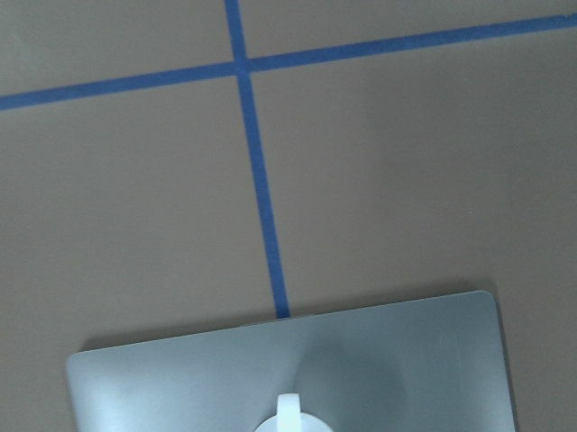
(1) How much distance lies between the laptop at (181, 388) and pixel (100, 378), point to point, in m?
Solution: 0.064m
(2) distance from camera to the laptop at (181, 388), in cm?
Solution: 33.3cm
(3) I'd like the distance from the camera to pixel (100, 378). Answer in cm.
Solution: 33.7cm
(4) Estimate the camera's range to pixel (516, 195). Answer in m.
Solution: 0.332m
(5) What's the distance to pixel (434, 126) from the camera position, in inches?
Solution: 13.1in
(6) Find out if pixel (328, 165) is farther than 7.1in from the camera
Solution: yes
